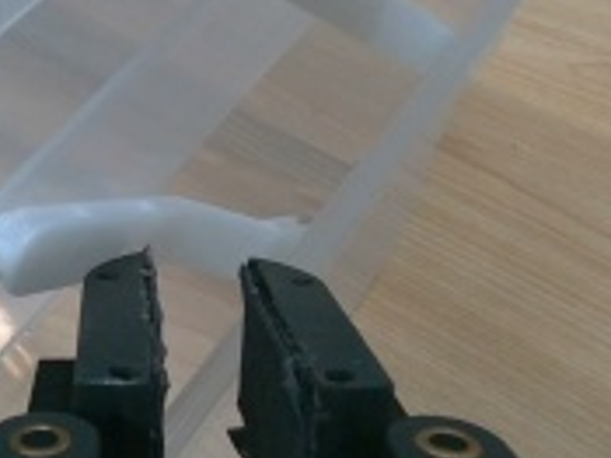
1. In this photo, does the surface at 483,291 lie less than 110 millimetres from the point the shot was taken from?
no
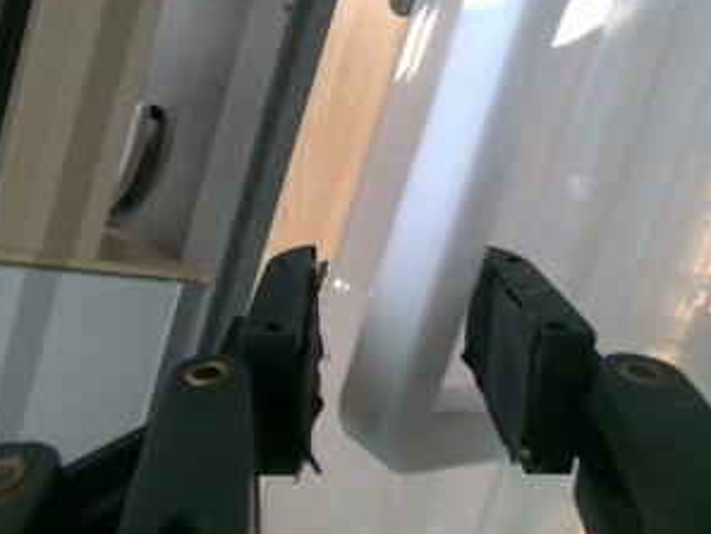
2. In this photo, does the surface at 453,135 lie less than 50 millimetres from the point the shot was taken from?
no
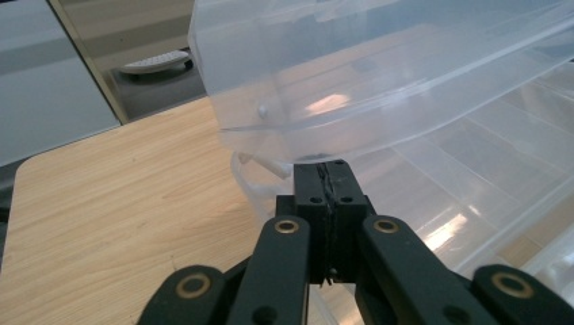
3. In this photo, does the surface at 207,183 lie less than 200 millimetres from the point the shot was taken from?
no
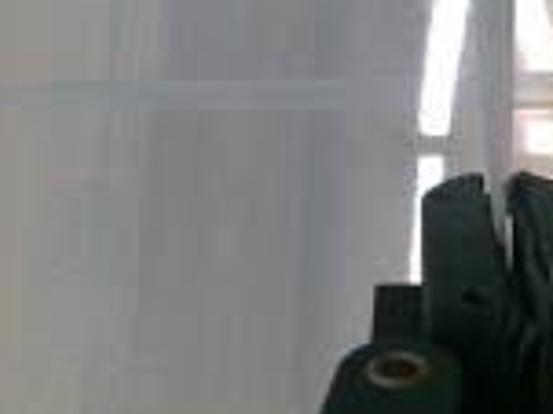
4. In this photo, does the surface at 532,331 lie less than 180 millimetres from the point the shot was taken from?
yes
